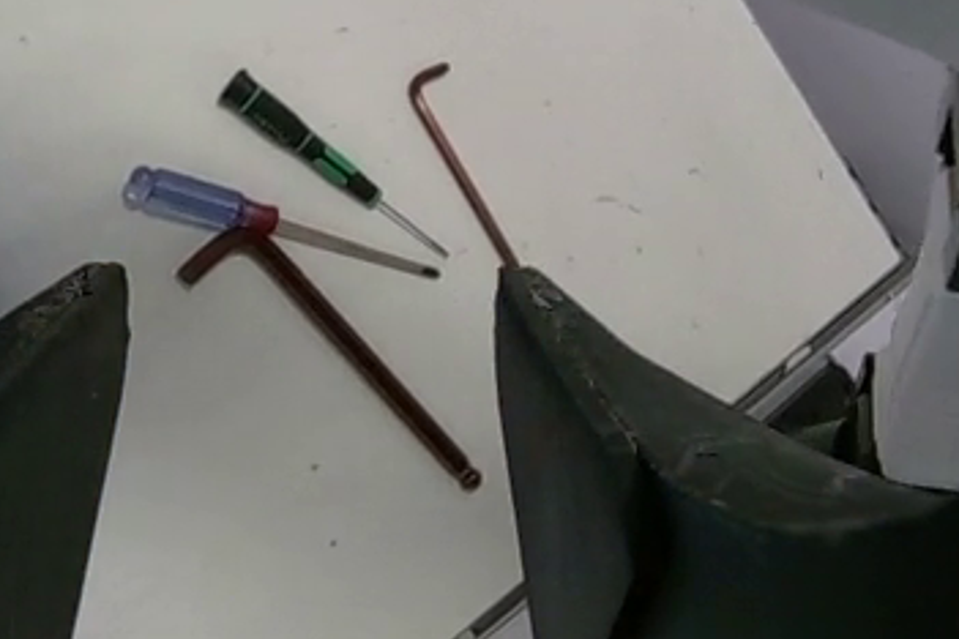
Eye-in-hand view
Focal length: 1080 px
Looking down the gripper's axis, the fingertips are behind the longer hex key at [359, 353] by 18cm.
